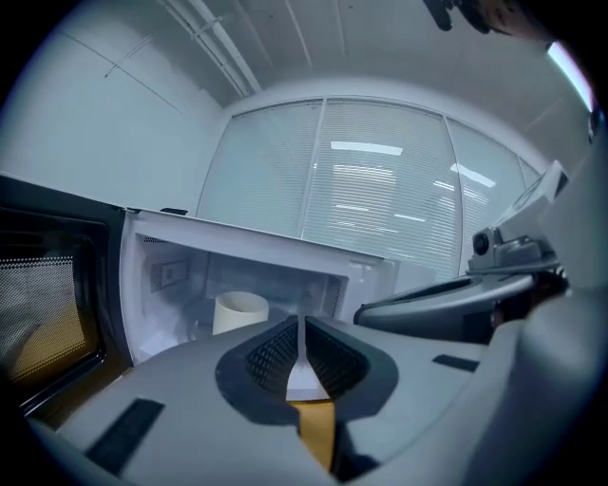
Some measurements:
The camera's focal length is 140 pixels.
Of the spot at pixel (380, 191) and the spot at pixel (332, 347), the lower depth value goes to the spot at pixel (332, 347).
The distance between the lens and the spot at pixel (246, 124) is 48.6 inches.
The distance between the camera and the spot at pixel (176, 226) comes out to 5.2 inches.
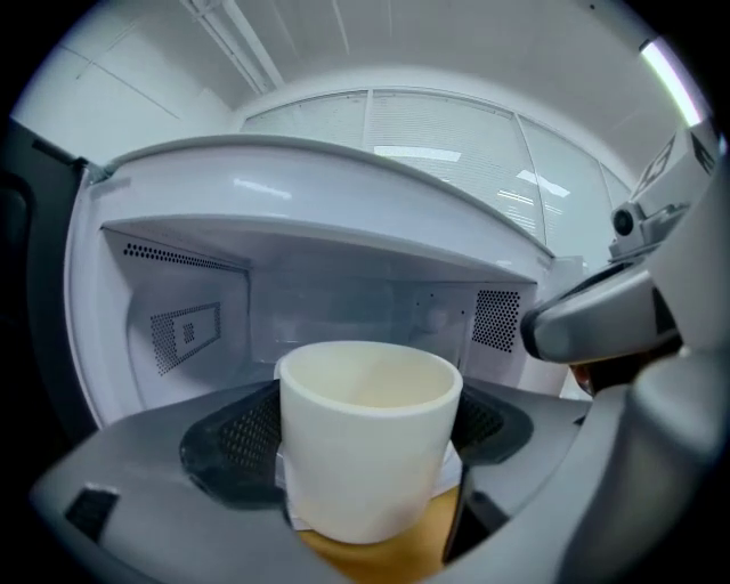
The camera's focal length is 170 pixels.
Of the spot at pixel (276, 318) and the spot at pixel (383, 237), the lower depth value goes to the spot at pixel (383, 237).
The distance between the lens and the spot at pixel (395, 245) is 2.8 inches.
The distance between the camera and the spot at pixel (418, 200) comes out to 2.7 inches.
